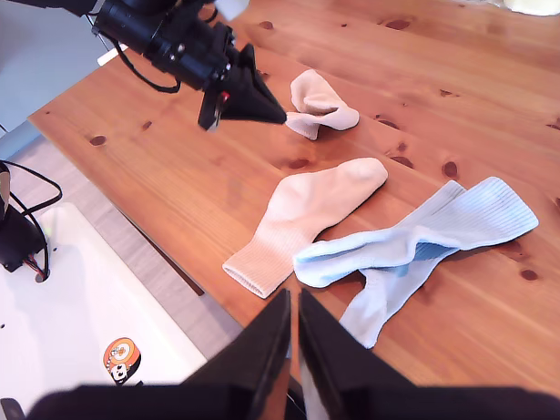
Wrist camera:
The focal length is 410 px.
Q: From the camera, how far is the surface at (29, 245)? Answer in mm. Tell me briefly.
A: Looks like 517 millimeters.
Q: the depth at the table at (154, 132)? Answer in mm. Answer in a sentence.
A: Its depth is about 661 millimeters.
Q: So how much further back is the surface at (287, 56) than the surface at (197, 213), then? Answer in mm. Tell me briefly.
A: About 164 millimeters further away.
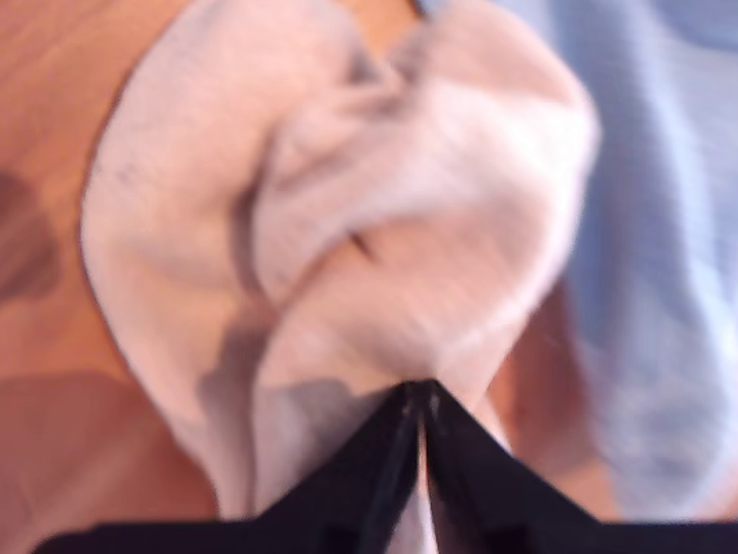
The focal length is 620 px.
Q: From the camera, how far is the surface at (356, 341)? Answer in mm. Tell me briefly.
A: Looks like 127 millimeters.
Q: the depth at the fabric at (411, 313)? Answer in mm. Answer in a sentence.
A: Its depth is about 127 millimeters.
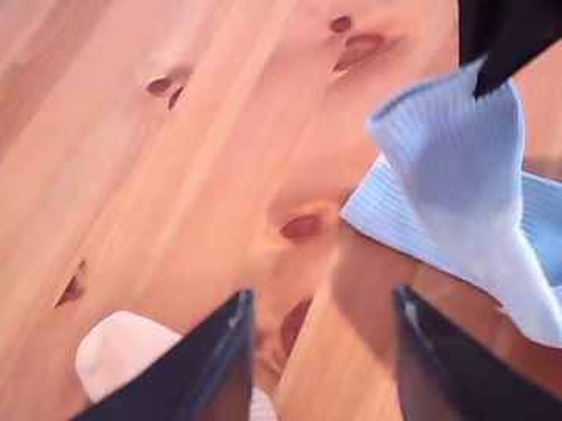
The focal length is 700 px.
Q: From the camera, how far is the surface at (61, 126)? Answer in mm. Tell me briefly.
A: Looks like 469 millimeters.
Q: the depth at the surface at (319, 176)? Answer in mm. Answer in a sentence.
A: Its depth is about 407 millimeters.
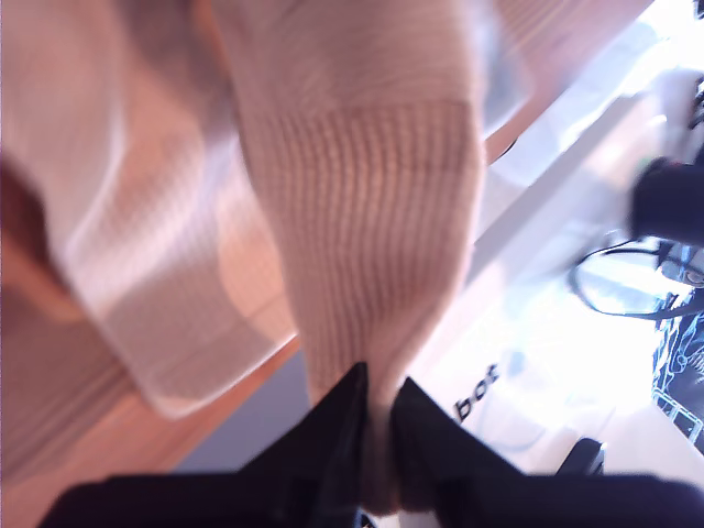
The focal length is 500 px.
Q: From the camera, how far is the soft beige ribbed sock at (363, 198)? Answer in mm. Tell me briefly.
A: Looks like 140 millimeters.
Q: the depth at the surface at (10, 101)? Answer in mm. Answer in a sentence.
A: Its depth is about 126 millimeters.
